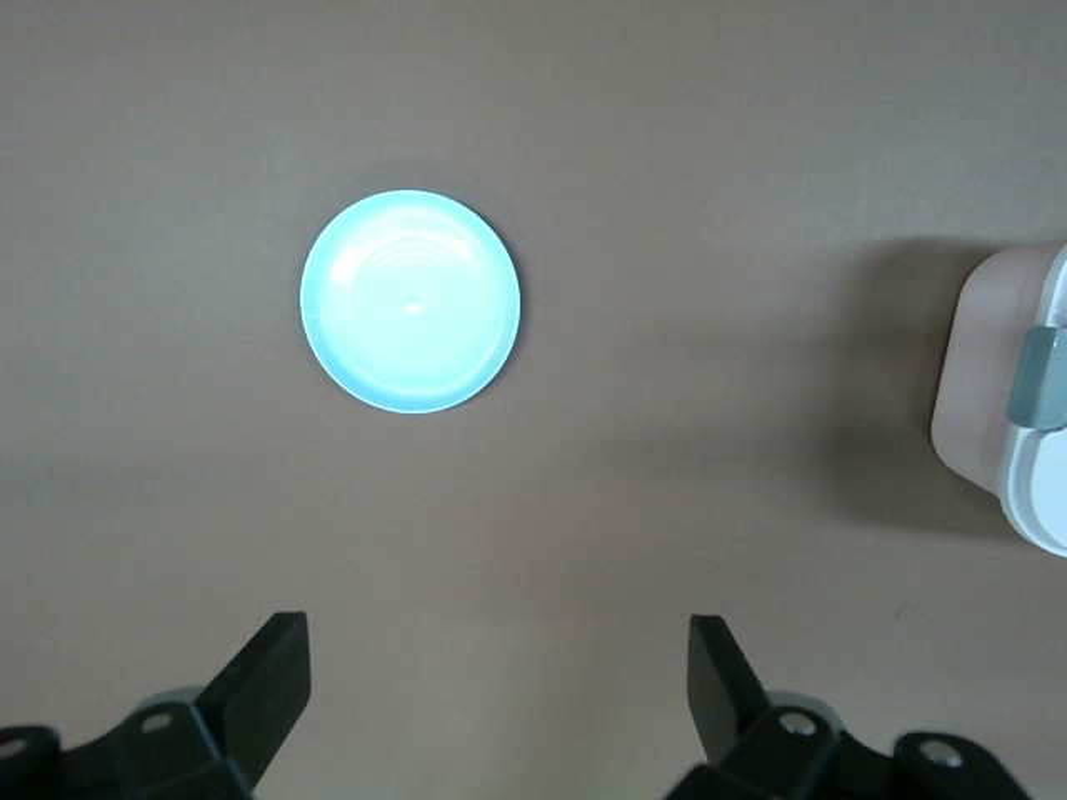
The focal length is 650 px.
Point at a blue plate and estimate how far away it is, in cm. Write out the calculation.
Position in the image: (409, 287)
Opposite edges: (410, 190), (410, 412)
Apparent size = 412 − 190 = 222 px
Physical size ≈ 18.5 cm
Depth = focal length × physical size / apparent size = 650 × 18.5 / 222 = 54.2 cm
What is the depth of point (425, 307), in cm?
55.2
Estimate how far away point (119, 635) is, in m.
0.626
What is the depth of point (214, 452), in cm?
58.9
